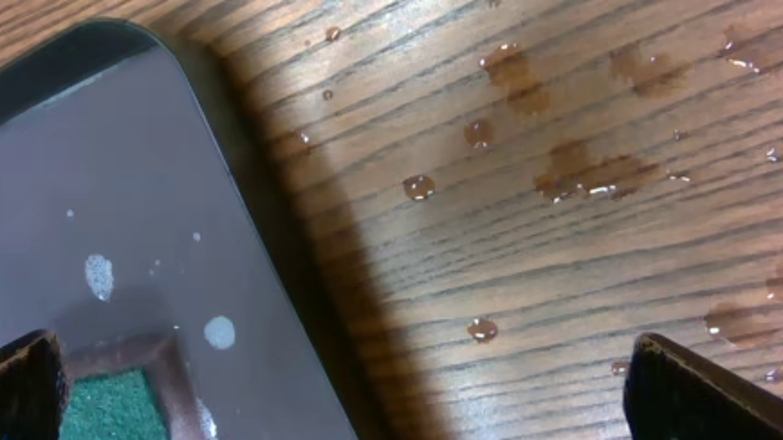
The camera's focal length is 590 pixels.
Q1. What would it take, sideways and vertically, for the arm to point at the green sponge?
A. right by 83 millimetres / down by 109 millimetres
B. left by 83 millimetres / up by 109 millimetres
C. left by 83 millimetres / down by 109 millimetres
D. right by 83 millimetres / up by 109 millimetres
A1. C. left by 83 millimetres / down by 109 millimetres

